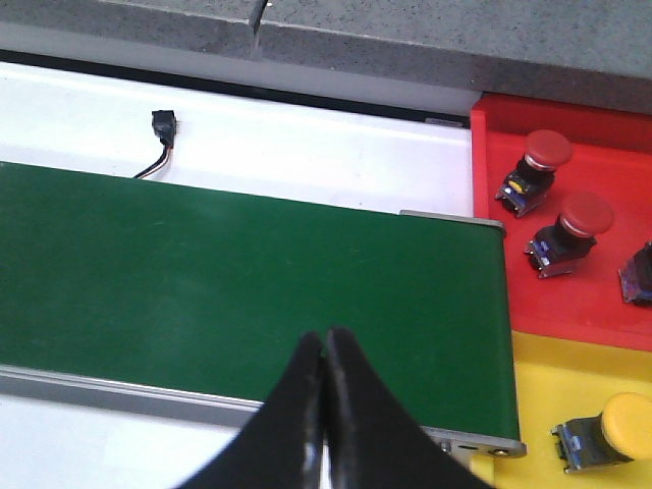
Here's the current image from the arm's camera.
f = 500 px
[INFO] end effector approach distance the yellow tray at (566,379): 22cm
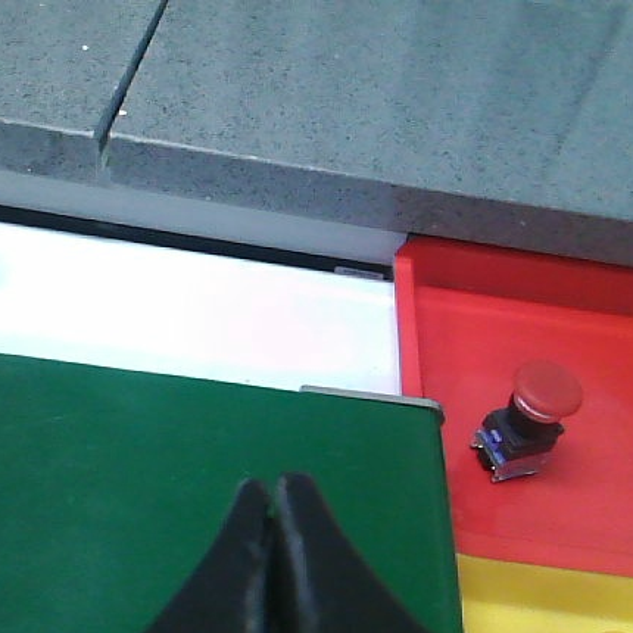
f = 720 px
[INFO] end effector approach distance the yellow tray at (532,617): 21cm
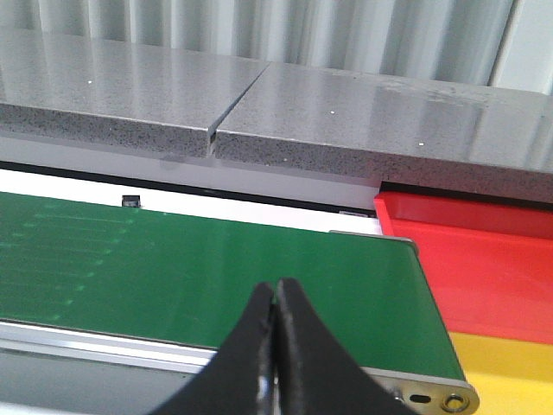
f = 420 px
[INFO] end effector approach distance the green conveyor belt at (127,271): 17cm
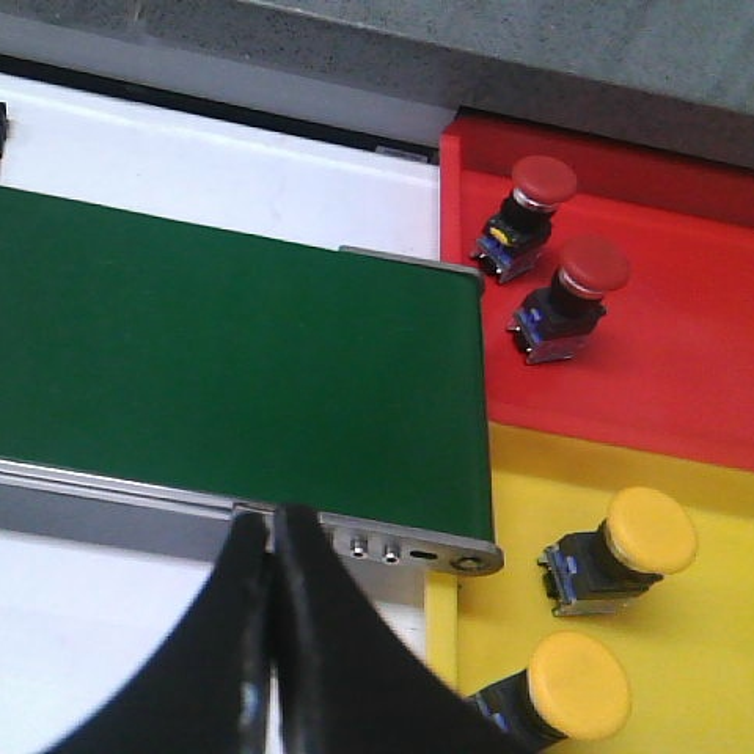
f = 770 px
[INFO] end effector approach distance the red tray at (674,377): 34cm
